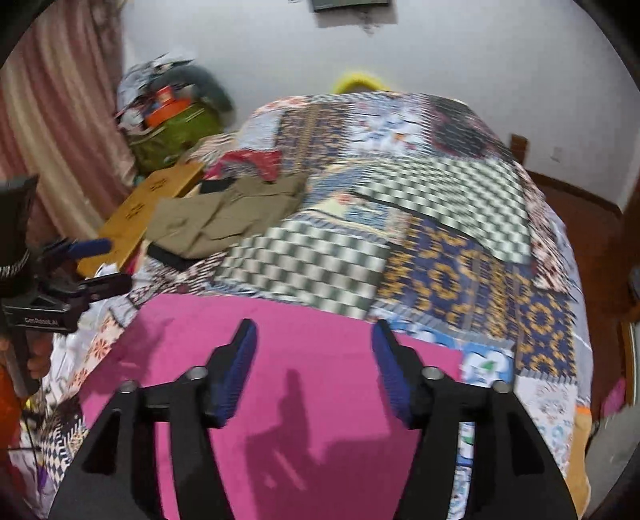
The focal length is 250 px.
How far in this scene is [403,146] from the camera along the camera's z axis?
0.424 meters

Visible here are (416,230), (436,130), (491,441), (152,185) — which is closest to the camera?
(491,441)

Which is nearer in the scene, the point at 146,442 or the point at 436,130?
the point at 146,442

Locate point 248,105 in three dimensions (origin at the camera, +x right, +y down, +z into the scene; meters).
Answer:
(-0.432, -1.065, 1.353)

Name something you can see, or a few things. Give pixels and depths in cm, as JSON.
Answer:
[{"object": "green bag", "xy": [175, 132], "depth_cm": 116.7}]

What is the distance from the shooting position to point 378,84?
3.415ft

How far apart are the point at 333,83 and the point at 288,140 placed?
2.986 ft

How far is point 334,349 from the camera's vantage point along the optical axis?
0.192 metres

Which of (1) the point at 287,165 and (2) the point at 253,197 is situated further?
(1) the point at 287,165

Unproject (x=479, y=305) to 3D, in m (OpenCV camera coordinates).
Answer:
(0.187, 0.045, 0.231)

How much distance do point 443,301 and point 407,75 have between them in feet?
4.253

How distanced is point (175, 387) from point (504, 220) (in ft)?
1.309

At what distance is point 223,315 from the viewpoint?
0.221 m

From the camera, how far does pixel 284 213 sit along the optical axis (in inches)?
14.10

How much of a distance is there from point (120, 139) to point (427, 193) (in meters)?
2.000

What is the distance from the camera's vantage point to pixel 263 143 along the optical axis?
0.580 metres

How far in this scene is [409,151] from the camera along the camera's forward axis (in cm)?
41.5

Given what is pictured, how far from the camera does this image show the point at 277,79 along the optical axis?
116.4 cm
